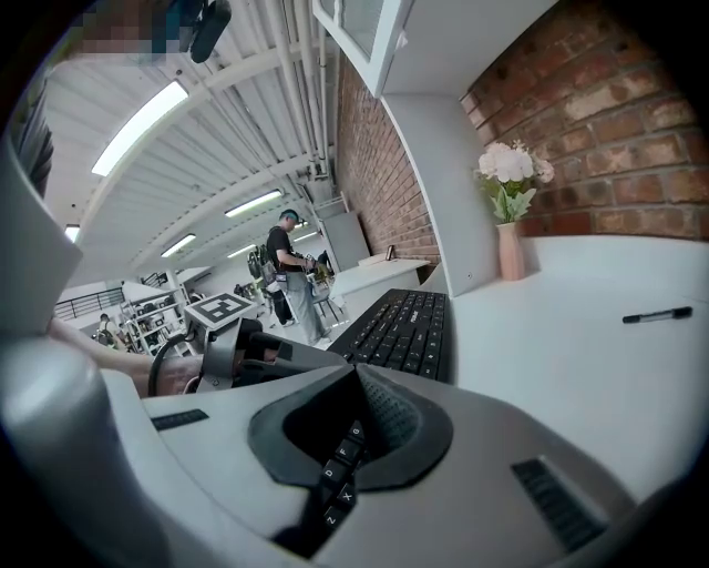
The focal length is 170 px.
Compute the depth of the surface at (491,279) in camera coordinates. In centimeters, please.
33.9

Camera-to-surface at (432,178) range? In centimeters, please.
29.8

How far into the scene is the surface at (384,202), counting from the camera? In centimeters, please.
132.8

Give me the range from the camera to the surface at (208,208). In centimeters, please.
249.6

